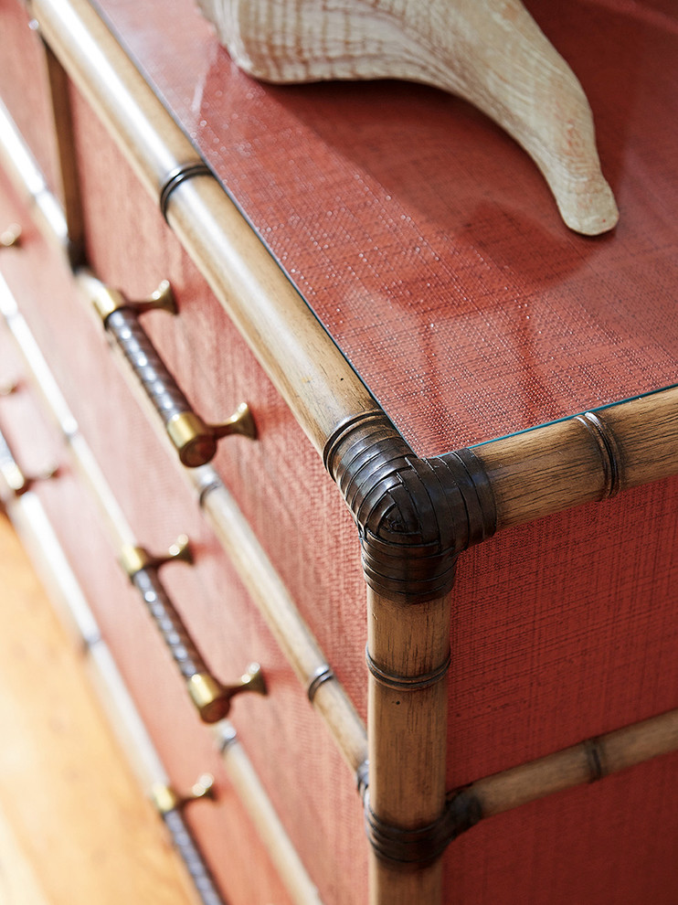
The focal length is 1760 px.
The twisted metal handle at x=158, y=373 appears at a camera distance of 98.2 cm.
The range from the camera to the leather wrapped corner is 71.5 cm.
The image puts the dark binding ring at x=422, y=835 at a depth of 83.3 cm.
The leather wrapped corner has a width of 7.9 cm.
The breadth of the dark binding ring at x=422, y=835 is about 5.5 cm.
